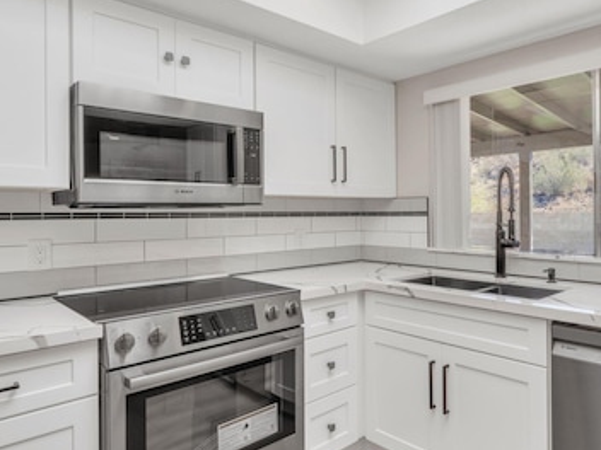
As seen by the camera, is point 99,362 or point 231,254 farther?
point 231,254

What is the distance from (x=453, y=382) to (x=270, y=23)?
6.07 feet

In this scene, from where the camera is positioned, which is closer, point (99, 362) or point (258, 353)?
point (99, 362)

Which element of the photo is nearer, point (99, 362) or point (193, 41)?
point (99, 362)

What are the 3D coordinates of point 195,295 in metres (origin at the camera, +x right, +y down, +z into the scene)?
(-0.43, 0.30, 2.03)

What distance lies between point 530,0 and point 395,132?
1.36m

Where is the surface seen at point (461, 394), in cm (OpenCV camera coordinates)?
(73, 76, 199)

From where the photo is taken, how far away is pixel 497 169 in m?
2.59

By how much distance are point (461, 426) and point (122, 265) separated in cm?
174

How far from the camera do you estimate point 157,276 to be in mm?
2385

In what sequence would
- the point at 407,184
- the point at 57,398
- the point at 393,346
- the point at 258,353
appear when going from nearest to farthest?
1. the point at 57,398
2. the point at 258,353
3. the point at 393,346
4. the point at 407,184

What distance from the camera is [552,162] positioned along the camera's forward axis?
232 cm

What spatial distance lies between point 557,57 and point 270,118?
1518 millimetres

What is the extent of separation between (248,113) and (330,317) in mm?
1079

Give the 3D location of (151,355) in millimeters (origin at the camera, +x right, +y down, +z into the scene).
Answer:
(-502, 449, 1677)

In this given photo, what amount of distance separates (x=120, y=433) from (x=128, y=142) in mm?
1073

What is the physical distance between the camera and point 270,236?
2.82m

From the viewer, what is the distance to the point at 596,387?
154cm

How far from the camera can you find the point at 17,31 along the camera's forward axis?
172cm

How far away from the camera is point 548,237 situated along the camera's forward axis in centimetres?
234

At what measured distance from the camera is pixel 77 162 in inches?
70.3

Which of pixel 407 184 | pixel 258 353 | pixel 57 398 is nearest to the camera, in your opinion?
pixel 57 398

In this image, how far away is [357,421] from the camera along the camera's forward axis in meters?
2.44
